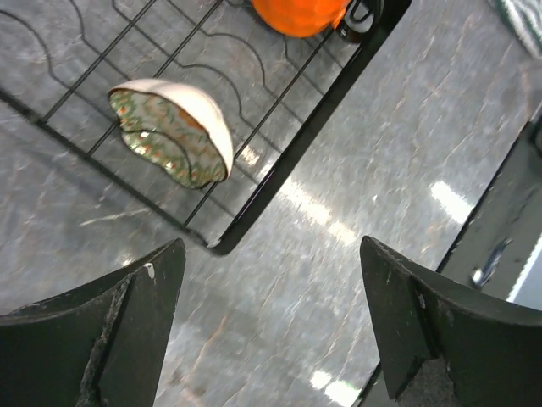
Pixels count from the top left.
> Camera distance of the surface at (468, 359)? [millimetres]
65 millimetres
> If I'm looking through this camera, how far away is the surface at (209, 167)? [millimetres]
269 millimetres
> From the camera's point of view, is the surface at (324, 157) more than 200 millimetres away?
yes
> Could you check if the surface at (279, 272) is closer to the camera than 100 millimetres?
no
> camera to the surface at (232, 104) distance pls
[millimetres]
309 millimetres
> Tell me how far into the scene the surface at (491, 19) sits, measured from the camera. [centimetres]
41.5 centimetres
